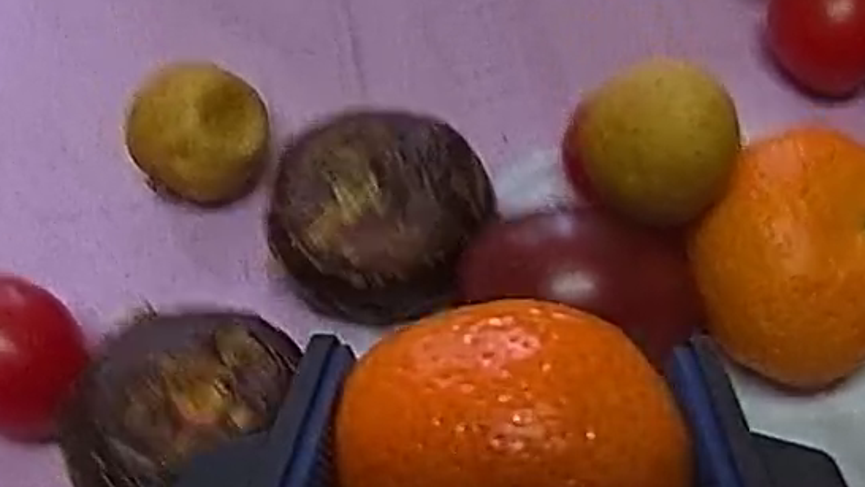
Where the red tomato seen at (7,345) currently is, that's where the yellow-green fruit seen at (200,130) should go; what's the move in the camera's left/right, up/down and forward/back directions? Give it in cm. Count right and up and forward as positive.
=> [-2.5, -3.5, -3.4]
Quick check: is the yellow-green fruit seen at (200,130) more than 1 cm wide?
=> Yes
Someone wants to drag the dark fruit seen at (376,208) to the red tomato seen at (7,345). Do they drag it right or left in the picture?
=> left
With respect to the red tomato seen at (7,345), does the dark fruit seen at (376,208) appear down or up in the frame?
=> up
